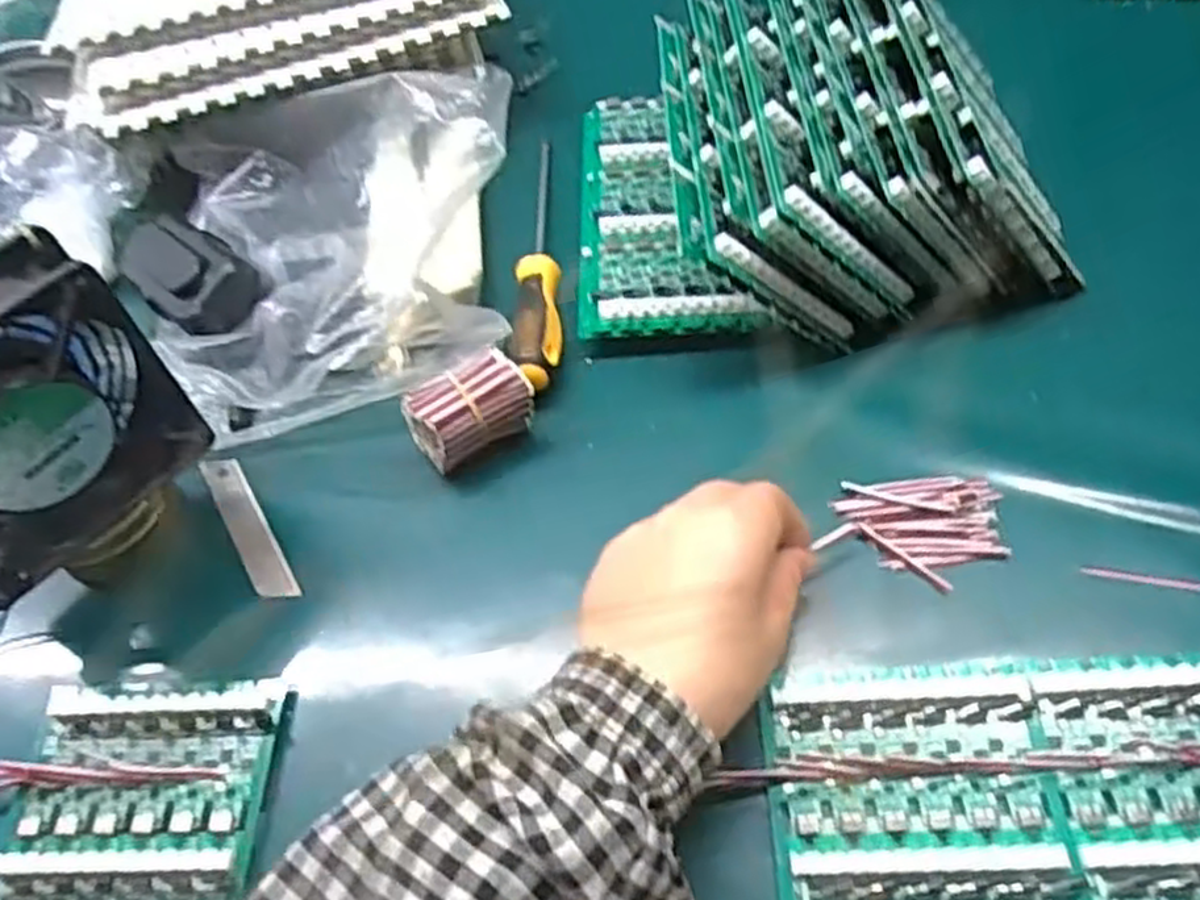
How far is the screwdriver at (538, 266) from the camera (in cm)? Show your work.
Edge pixels: (541, 142), (540, 395)
Physical span across the line of sight ≈ 14.2 cm
Apparent span = sqrt((541 - 540)^2 + (395 - 142)^2) = 253 px
Focal length ≈ 940 px
Depth = focal length * physical span / apparent span = 940 * 14.2 / 253 = 52.8 cm
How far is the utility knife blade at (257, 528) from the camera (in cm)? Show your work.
Edge pixels: (214, 460), (282, 598)
Physical span across the line of sight ≈ 7.6 cm
Apparent span = sqrt((282 - 214)^2 + (598 - 460)^2) = 154 px
Depth = focal length * physical span / apparent span = 940 * 7.6 / 154 = 46.4 cm
